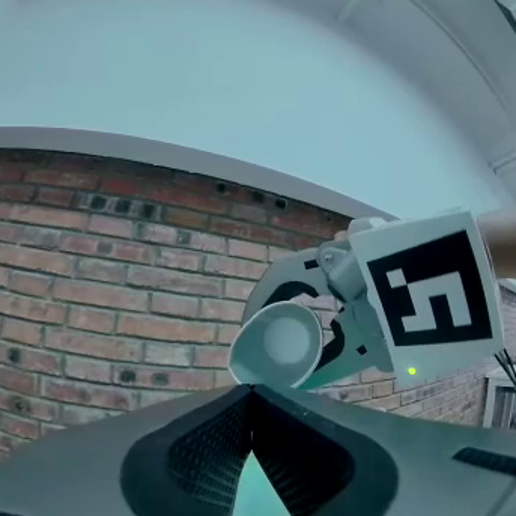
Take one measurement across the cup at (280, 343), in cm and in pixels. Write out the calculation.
True size ≈ 7.0 cm
Edge pixels: (232, 343), (321, 343)
Size in the image = 321 - 232 = 89 px
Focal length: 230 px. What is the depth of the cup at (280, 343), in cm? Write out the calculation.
Distance = focal length * true size / size in the image = 230 * 7.0 / 89 = 18.1 cm
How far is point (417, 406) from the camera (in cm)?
76.2
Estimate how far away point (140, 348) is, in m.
0.485
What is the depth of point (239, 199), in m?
0.645
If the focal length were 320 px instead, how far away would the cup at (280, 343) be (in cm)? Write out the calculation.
Distance = focal length * true size / size in the image = 320 * 7.0 / 89 = 25.2 cm
